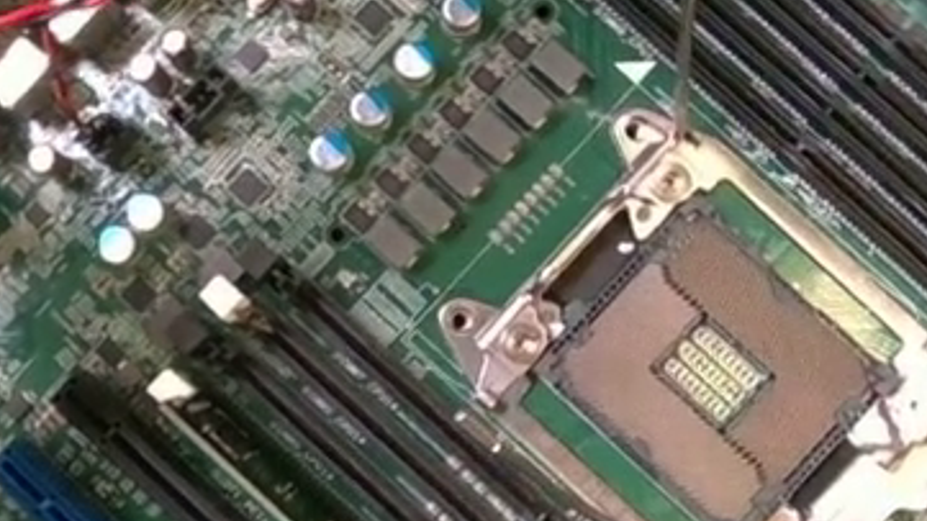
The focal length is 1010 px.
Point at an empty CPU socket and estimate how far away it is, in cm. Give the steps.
Position in the image: (722, 378)
Edges: (587, 255), (816, 468)
Span in the image = √((816 − 587)² + (468 − 255)²) = 313 px
Actual span ≈ 6.6 cm
Depth = focal length × actual span ÷ span in the image = 1010 × 6.6 ÷ 313 = 21.3 cm
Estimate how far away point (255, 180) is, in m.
0.222
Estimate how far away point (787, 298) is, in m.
0.215
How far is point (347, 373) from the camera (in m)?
0.219
